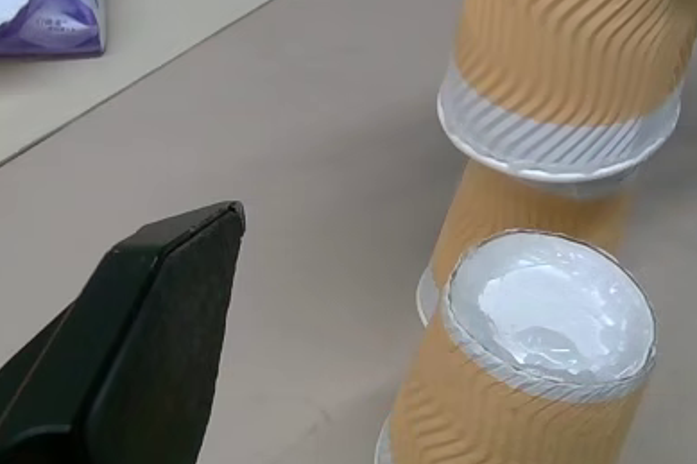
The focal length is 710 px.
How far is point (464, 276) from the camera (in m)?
0.18
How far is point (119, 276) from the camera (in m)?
0.07
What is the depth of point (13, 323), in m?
0.24
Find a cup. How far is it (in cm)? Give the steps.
Pixel: (504, 430)
Edge pixels: (408, 371), (618, 450)
Size in the image = √((618 − 408)² + (450 − 371)²) = 224 px
Physical size ≈ 5.6 cm
Depth = focal length × physical size / size in the image = 710 × 5.6 / 224 = 17.7 cm
